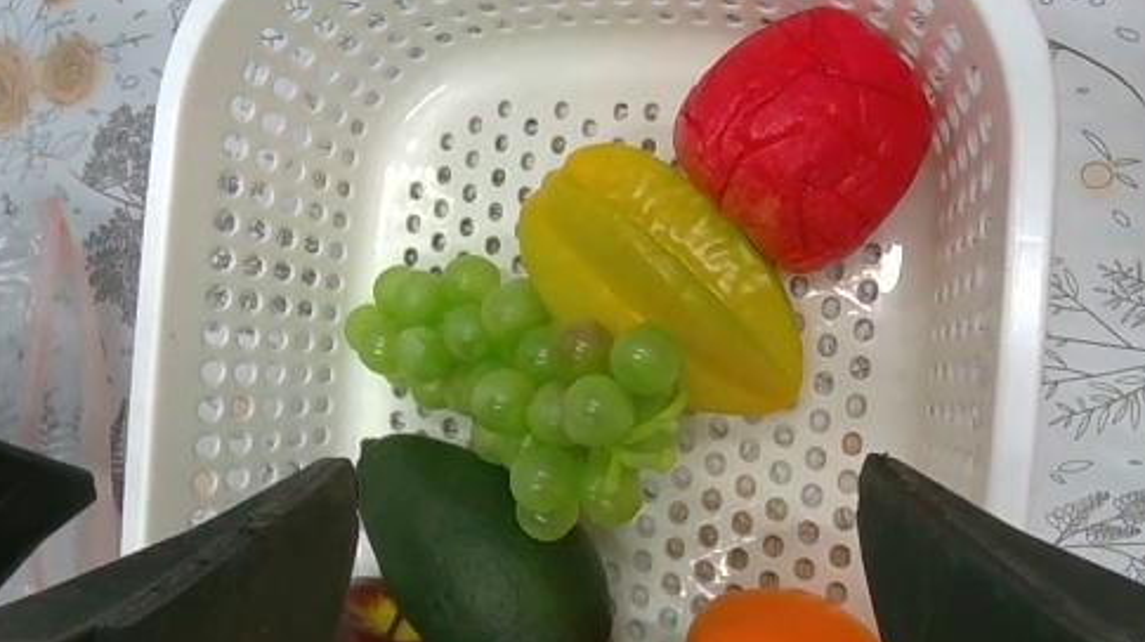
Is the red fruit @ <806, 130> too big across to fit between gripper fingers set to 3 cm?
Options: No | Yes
Yes
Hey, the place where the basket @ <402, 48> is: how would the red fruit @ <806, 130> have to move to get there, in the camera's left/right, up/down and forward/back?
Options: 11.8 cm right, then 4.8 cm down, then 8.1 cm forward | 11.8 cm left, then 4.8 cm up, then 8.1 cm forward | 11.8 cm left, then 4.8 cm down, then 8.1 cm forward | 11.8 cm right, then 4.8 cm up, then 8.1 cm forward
11.8 cm left, then 4.8 cm up, then 8.1 cm forward
